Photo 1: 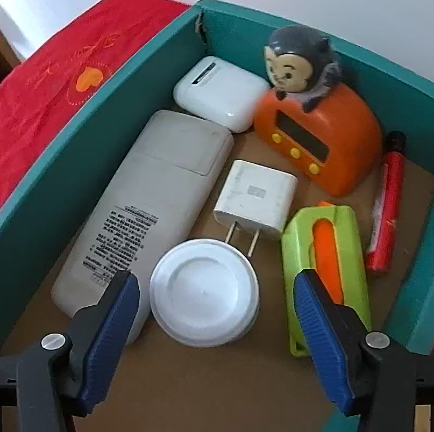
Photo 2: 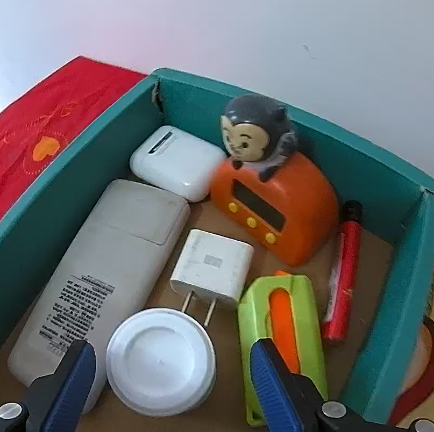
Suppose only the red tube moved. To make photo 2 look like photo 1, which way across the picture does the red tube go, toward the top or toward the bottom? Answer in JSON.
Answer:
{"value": "toward the top"}
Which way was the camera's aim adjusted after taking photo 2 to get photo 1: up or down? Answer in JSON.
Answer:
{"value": "down"}
